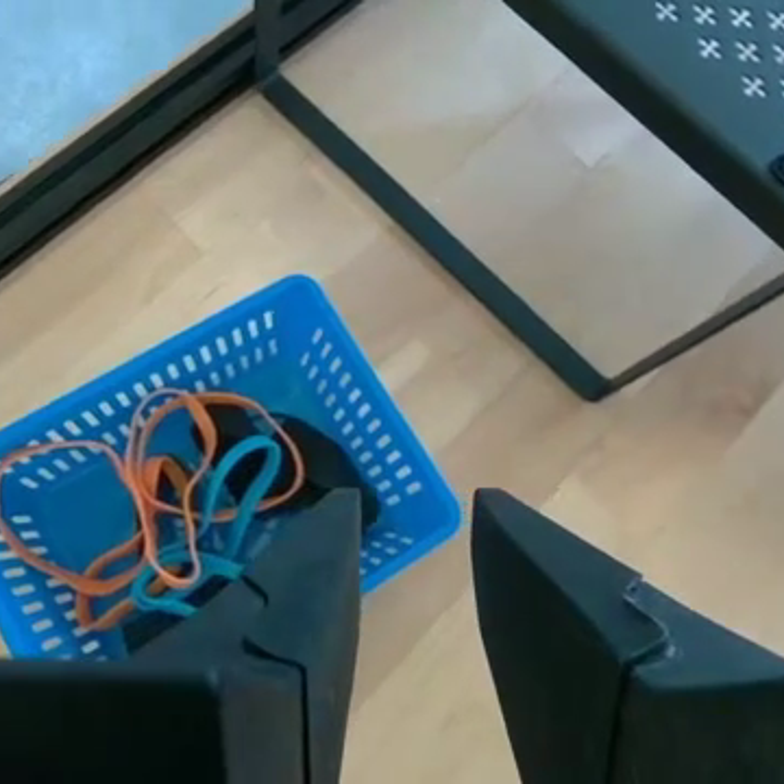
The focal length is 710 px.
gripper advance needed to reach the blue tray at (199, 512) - 142 millimeters.
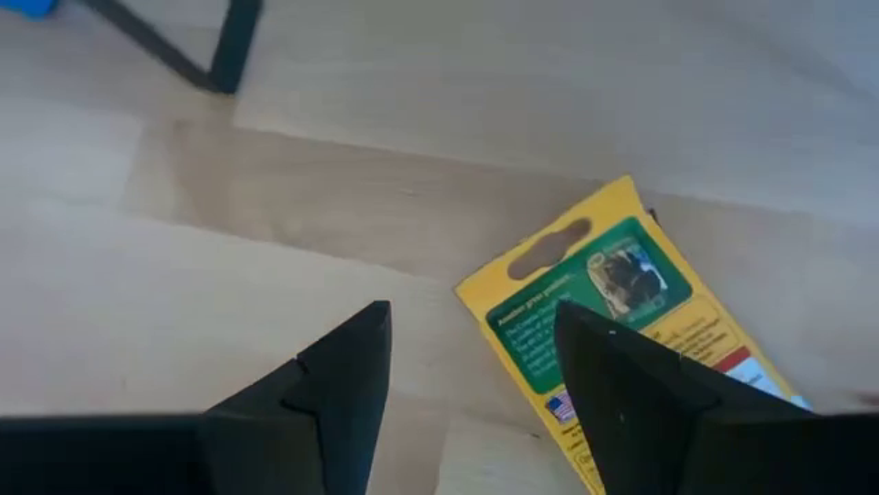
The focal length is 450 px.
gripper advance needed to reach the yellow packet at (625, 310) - 34 millimeters.
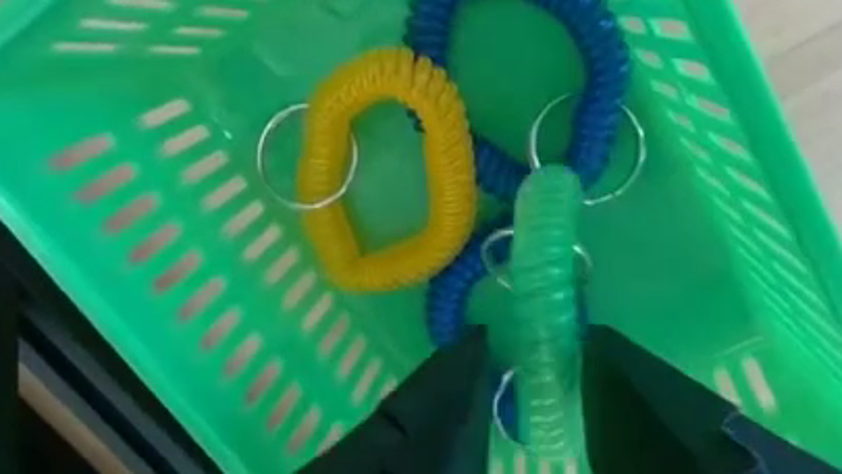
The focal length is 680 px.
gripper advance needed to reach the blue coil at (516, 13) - 52 millimeters.
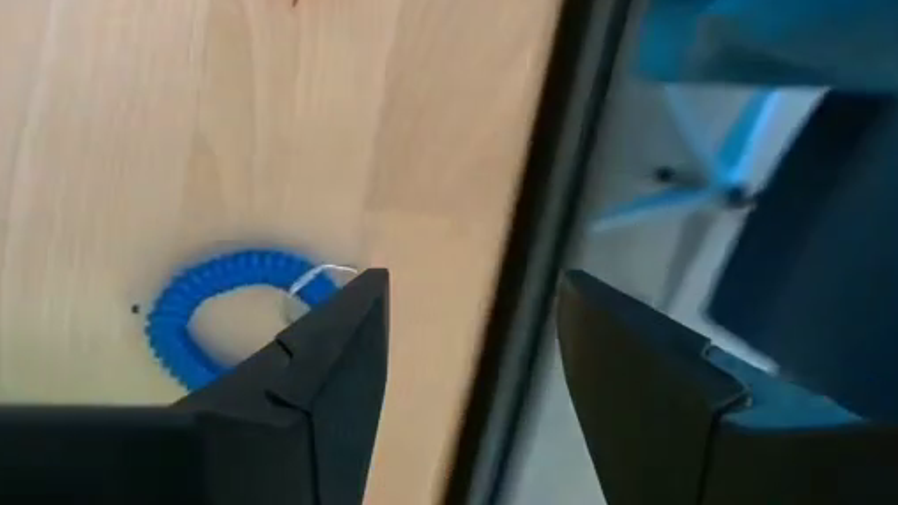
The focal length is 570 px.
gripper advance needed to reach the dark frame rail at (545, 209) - 72 millimeters.
